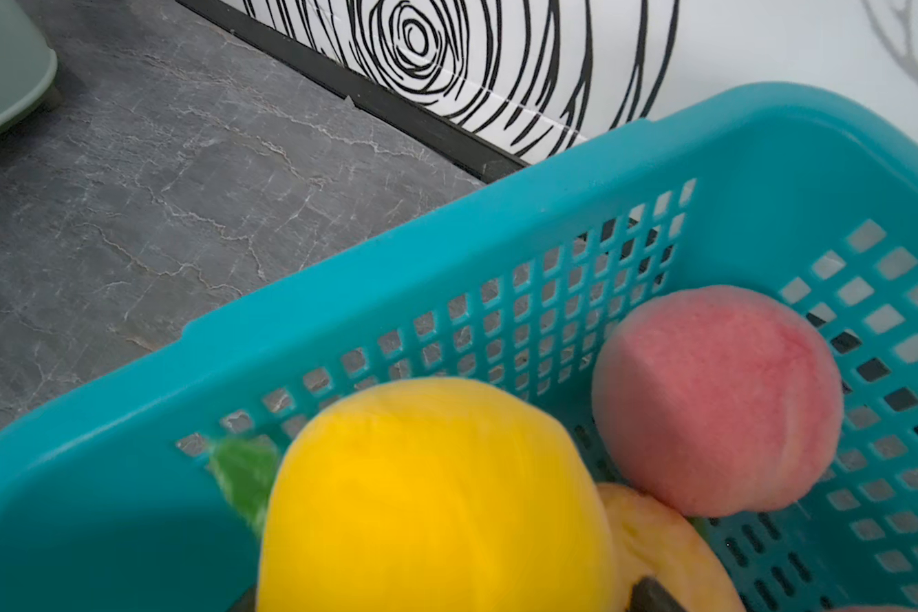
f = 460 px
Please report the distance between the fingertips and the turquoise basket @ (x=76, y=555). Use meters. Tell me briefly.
Looks like 0.083 meters.
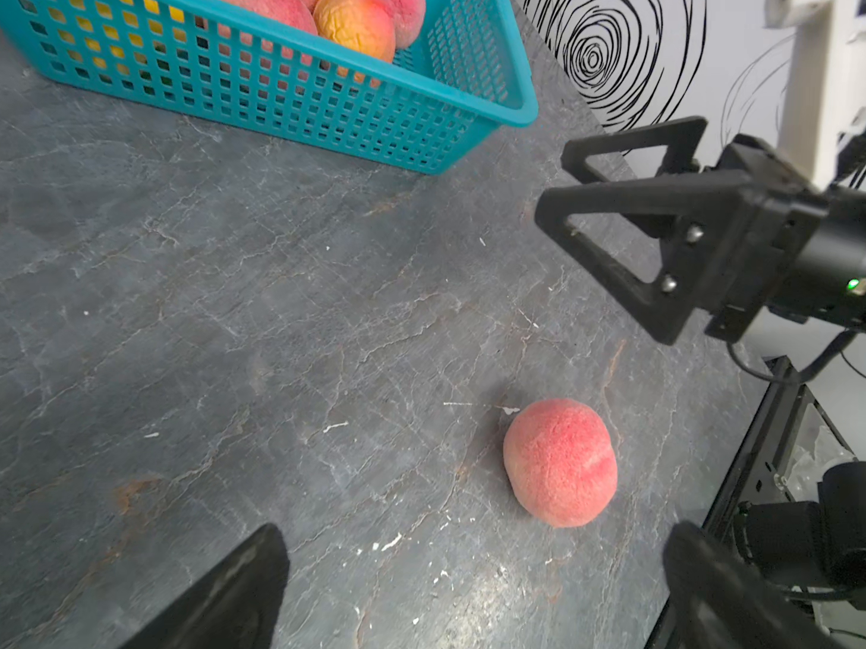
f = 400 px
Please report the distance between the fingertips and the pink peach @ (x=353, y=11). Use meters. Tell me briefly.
Looks like 0.364 meters.
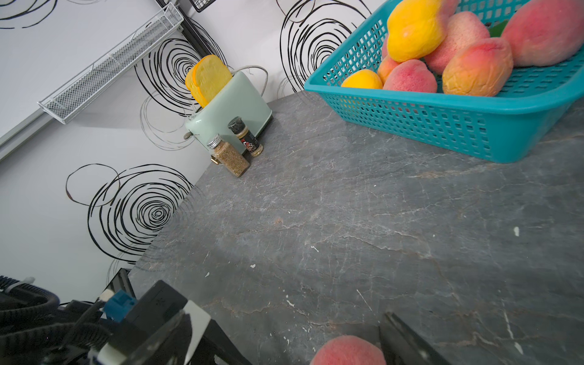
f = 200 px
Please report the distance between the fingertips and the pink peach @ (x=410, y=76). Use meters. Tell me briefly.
Looks like 0.317 meters.
